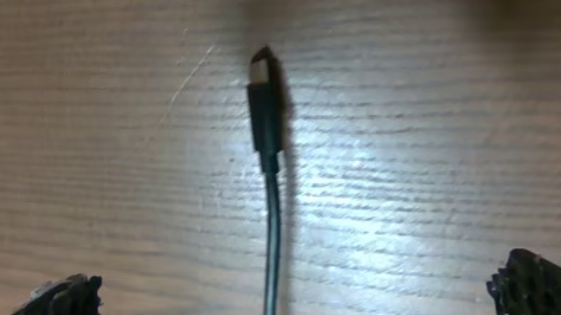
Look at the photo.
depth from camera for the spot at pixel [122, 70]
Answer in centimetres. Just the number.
15.7
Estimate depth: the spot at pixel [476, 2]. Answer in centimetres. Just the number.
12.5
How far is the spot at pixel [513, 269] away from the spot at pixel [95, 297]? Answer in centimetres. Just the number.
8.2
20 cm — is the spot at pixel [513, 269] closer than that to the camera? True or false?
true
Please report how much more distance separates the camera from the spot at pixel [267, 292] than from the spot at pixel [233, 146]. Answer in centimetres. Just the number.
2.4
